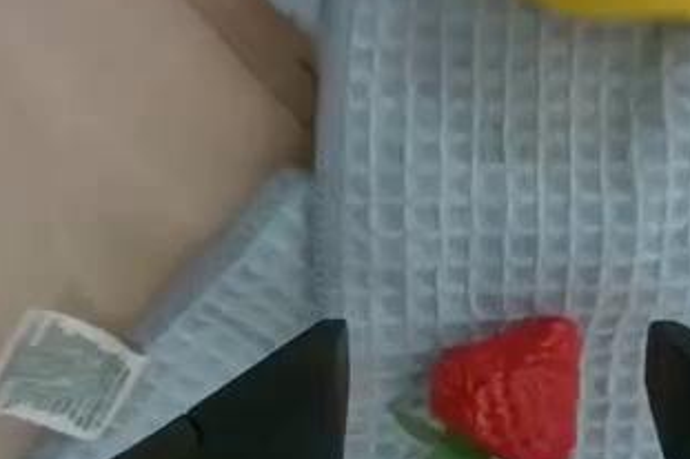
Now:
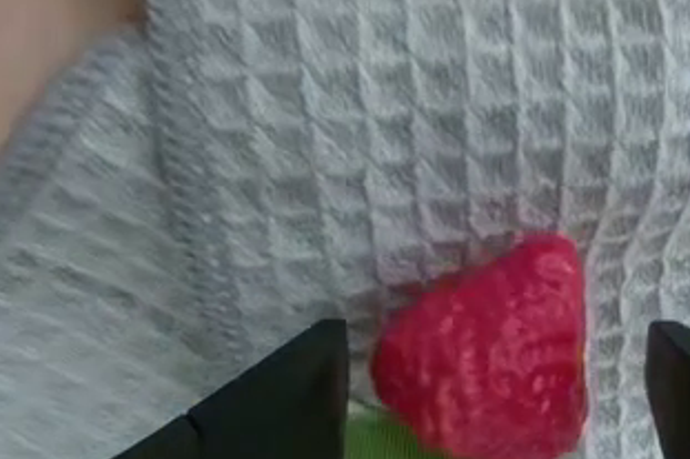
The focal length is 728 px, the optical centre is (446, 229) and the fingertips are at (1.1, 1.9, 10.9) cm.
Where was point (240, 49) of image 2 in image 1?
[368, 189]
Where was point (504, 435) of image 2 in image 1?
[519, 433]
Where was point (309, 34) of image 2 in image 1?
[411, 183]
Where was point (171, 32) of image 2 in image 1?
[328, 175]
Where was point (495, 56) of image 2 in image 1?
[526, 203]
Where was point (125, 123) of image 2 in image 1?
[292, 227]
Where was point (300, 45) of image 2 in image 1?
[405, 189]
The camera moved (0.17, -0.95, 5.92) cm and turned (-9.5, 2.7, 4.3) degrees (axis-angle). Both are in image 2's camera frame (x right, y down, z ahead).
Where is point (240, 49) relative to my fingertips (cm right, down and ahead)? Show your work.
Match in image 1: (368, 189)
Lens distortion: small
With the camera's turn undone = (368, 189) rotated by (9.5, -2.7, -4.3) degrees = (323, 73)
Disparity in x = 323 - 240 = 83 px
Pixels from centre = 323 - 446 = -123 px
Depth = (focal length * move right - pixels from centre * move ahead) / disparity = (728 * 0.17 - (-123) * 5.92) / 83 = (123.76 - (-728.16)) / 83 = 851.92 / 83 = 10.3 cm
Right of the camera = (x - centre x) * depth / focal length = (240 - 446) * 10.3 / 728 = -2.9 cm
Down from the camera = (y - centre y) * depth / focal length = (49 - 229) * 10.3 / 728 = -2.5 cm
From the fingertips = (right, down, depth) - fingertips = (-2.9, -2.5, 10.3) - (1.1, 1.9, 10.9) = (-4.0, -4.4, -0.6) cm
If I closed now, would that point be between the fingertips? no
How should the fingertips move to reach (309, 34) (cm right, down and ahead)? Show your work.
Match in image 1: (411, 183)
Lens distortion: small
With the camera's turn undone = (411, 183) rotated by (9.5, -2.7, -4.3) degrees = (367, 63)
Disparity in x = 367 - 309 = 58 px
Pixels from centre = 367 - 446 = -79 px
Depth = (focal length * move right - pixels from centre * move ahead) / disparity = (728 * 0.17 - (-79) * 5.92) / 58 = (123.76 - (-467.68)) / 58 = 591.44 / 58 = 10.2 cm
Right of the camera = (x - centre x) * depth / focal length = (309 - 446) * 10.2 / 728 = -1.9 cm
Down from the camera = (y - centre y) * depth / focal length = (34 - 229) * 10.2 / 728 = -2.7 cm
From the fingertips = (right, down, depth) - fingertips = (-1.9, -2.7, 10.2) - (1.1, 1.9, 10.9) = (-3.0, -4.6, -0.7) cm
If I closed now, would that point be between the fingertips? no
